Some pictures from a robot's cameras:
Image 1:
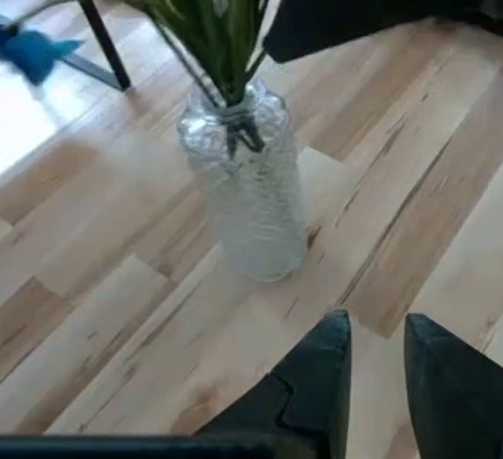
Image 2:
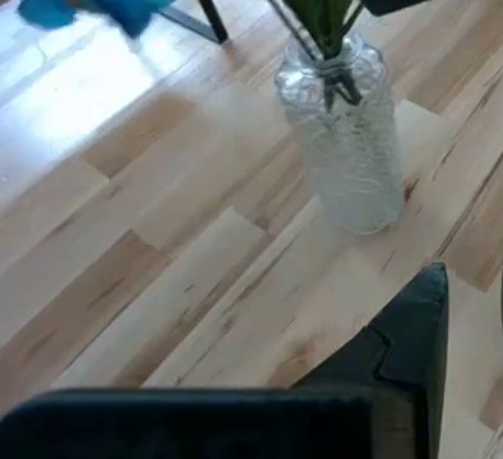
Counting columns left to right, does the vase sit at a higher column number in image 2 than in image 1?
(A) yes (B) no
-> A
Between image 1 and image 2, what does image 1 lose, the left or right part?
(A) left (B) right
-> A
